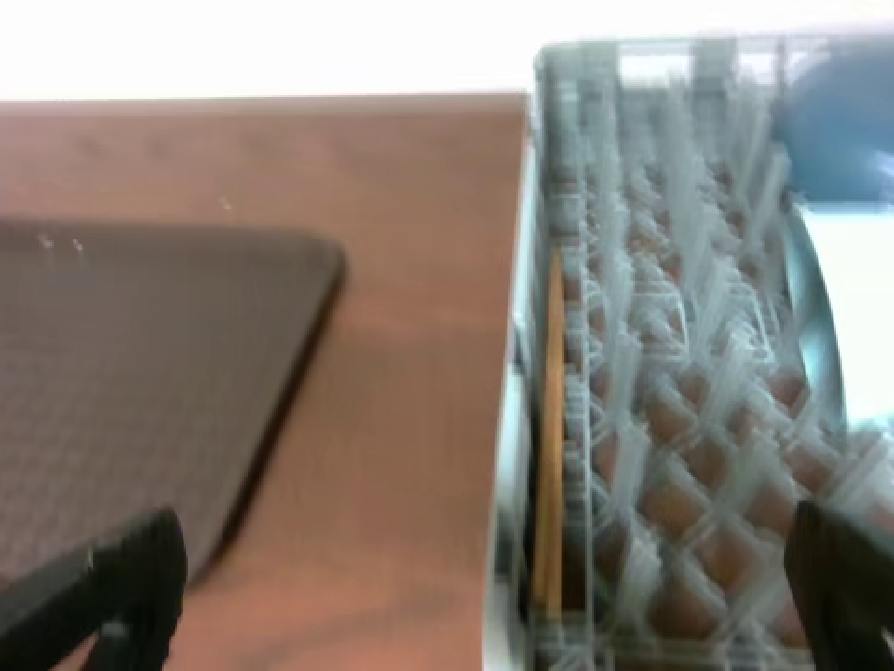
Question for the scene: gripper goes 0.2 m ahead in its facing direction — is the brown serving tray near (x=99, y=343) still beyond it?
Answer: Yes
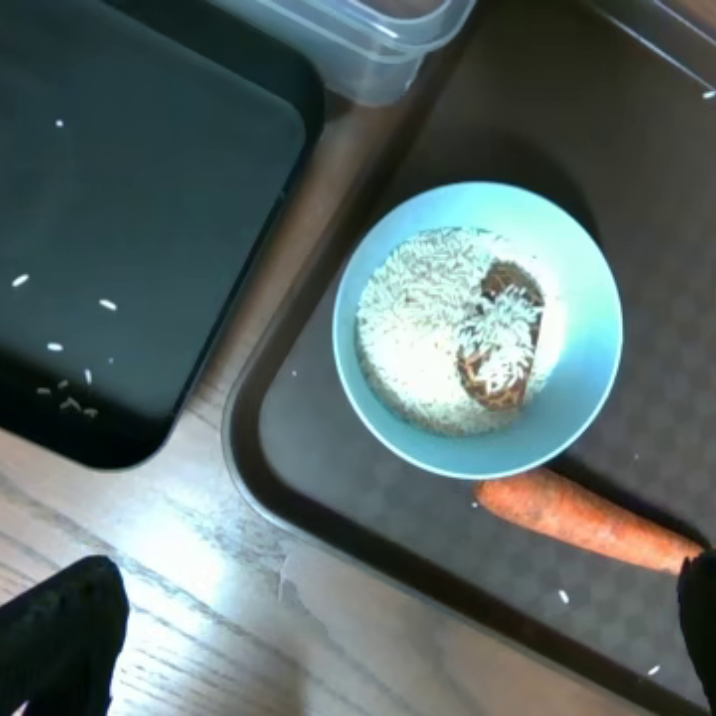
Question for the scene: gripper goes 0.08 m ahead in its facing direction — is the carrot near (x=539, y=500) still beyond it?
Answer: Yes
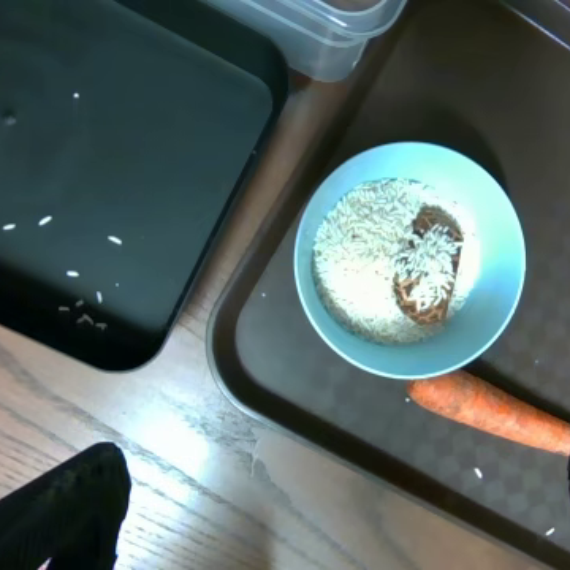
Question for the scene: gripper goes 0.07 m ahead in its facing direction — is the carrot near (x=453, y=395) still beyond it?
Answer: Yes
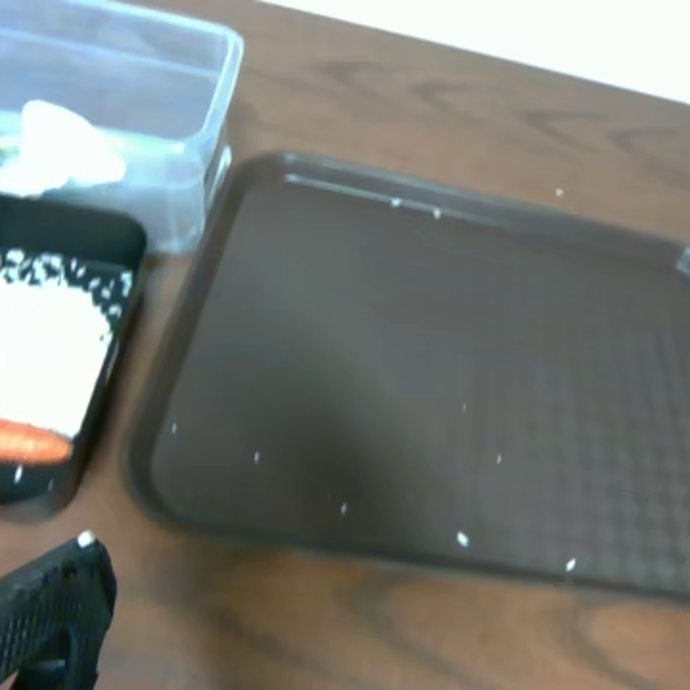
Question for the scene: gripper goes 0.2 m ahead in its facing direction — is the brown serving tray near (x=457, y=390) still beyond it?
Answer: Yes
